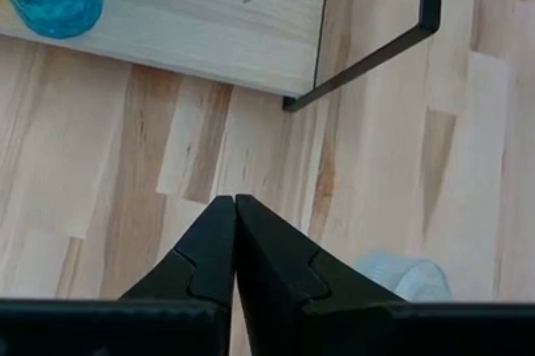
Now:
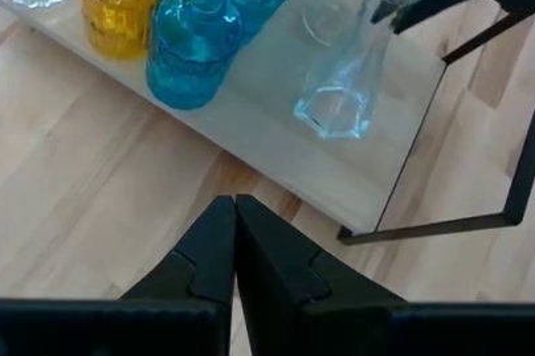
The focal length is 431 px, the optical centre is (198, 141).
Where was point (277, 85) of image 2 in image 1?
out of view
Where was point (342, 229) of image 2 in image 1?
[284, 99]
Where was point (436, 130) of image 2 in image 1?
out of view
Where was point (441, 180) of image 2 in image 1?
[366, 12]
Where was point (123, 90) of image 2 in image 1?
[5, 37]
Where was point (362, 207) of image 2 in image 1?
[294, 69]
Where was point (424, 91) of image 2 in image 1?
out of view
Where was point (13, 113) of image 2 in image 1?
out of view
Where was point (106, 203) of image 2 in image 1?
[36, 161]
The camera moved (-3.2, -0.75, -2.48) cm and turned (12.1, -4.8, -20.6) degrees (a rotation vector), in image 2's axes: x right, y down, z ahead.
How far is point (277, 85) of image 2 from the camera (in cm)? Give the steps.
Same point in image 1: out of view, so can't triangulate
Depth by eye ≈ 37.7 cm
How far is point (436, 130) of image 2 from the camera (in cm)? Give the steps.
Same point in image 1: out of view, so can't triangulate
Depth by eye ≈ 44.3 cm
